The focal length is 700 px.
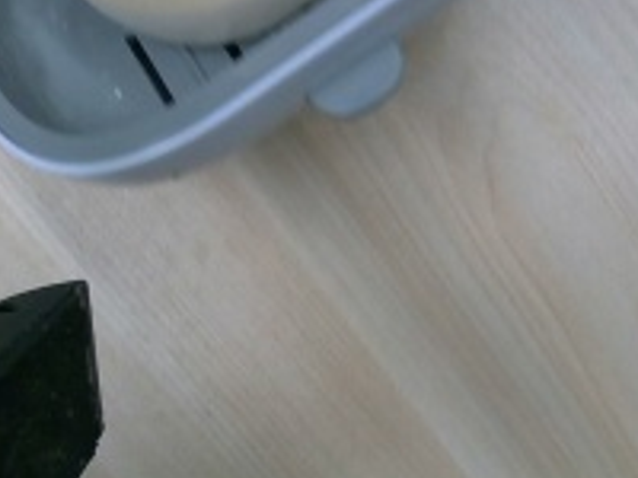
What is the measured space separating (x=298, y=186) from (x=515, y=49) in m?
0.069

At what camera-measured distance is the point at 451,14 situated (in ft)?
0.600

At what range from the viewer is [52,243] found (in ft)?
0.632

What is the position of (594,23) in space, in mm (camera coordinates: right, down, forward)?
(74, -57, 183)

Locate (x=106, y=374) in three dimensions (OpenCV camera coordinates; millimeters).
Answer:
(-59, 38, 198)

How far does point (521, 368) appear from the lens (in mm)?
196

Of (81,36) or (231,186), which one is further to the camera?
(231,186)

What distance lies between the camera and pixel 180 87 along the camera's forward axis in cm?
15.2

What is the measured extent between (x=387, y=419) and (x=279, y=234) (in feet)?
0.204

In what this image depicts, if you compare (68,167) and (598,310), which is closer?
(68,167)

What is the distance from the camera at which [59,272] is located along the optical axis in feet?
0.635

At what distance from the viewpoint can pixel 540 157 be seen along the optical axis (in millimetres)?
188

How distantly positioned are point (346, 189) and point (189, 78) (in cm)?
5.6

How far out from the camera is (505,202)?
18.9 centimetres

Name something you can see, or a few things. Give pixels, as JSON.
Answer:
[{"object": "dish", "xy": [167, 122]}]

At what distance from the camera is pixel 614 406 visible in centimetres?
19.7
